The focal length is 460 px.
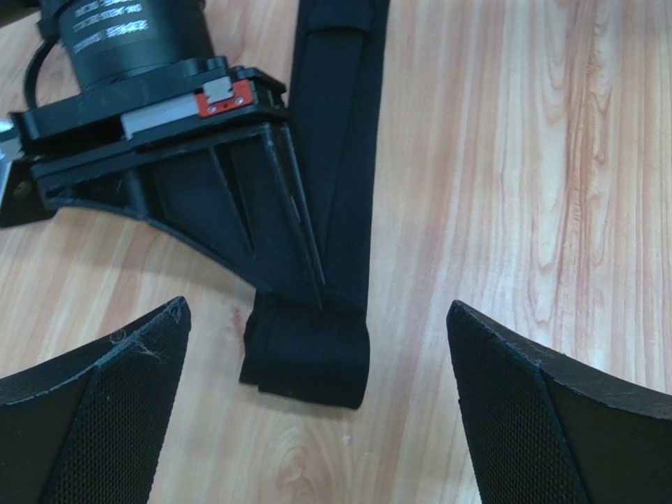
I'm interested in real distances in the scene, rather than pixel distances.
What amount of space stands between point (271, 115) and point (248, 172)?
0.023 m

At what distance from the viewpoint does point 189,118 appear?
0.154 metres

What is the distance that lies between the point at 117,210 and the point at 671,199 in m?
0.239

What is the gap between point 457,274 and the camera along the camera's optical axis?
206mm

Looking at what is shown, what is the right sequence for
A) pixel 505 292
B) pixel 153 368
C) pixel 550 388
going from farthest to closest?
pixel 505 292 > pixel 153 368 > pixel 550 388

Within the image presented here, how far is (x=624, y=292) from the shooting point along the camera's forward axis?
0.643 feet

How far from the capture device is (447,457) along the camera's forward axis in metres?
0.182

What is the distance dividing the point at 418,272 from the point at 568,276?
0.209 ft

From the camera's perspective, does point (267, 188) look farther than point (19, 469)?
Yes

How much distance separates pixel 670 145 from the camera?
0.709ft

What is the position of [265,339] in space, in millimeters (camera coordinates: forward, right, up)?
(182, -29, -35)

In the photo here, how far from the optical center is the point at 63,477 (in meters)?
0.075

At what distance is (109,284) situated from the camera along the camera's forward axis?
0.222m

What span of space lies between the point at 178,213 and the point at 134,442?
0.330ft

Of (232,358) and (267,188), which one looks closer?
(267,188)

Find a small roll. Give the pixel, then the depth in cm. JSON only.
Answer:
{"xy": [306, 359], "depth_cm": 17.9}

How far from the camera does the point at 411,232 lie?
215 millimetres

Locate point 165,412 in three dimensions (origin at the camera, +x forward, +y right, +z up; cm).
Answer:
(12.5, -4.8, -4.5)
